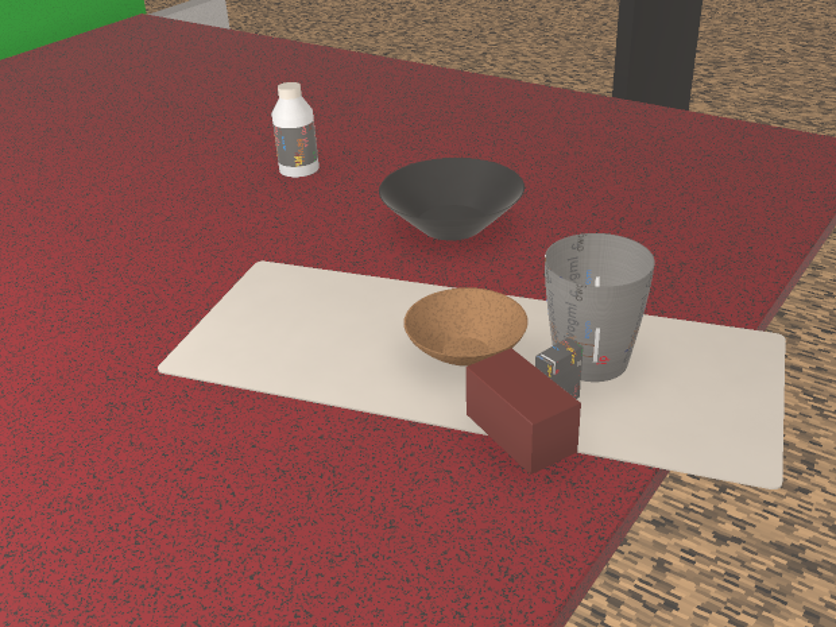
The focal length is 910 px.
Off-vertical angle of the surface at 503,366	90°
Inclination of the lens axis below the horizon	33°
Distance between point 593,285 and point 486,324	11 cm
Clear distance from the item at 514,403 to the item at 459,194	25 cm
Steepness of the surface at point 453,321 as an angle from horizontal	40°
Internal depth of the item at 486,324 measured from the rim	4 cm
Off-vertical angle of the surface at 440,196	45°
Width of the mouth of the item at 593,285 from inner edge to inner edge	9 cm
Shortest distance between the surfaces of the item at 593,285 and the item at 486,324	2 cm
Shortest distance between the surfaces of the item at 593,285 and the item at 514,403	5 cm
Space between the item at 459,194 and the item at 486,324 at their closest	12 cm
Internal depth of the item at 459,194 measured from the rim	4 cm
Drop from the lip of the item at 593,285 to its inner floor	10 cm
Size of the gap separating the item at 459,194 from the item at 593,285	18 cm
